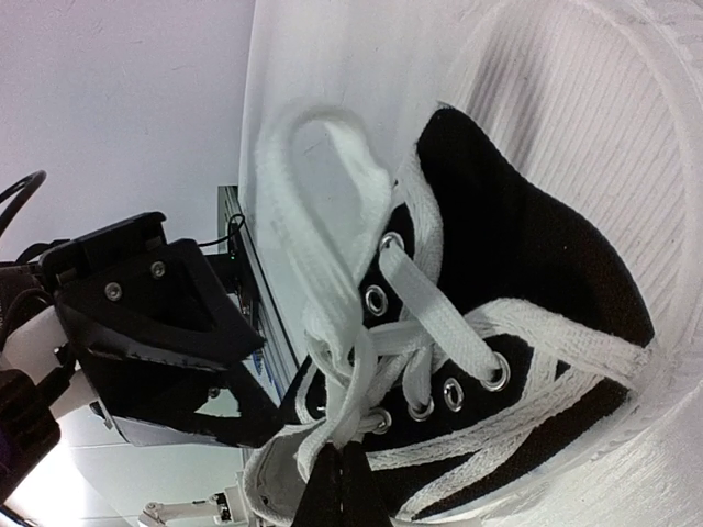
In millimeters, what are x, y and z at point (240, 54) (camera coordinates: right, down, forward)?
(-166, -336, 526)

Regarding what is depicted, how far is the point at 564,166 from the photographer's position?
5.8cm

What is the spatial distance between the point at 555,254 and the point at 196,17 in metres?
0.61

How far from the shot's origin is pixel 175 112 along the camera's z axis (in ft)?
1.79

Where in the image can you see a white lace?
[346,401]

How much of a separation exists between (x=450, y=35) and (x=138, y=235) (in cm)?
15.9

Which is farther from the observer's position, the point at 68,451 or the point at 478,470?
the point at 68,451

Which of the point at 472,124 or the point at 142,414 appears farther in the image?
the point at 142,414

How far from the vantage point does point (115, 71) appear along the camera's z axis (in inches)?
18.43

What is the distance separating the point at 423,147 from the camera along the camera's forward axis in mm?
93

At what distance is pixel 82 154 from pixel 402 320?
2.163ft

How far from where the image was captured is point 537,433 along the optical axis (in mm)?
65

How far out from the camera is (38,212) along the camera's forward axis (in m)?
0.54

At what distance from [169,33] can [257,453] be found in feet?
1.93

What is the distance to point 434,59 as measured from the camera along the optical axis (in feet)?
0.47

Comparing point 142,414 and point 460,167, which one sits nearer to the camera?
point 460,167

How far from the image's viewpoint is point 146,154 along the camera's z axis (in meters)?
0.57

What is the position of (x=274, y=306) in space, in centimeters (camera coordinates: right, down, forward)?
(-8.5, 5.2, 45.5)
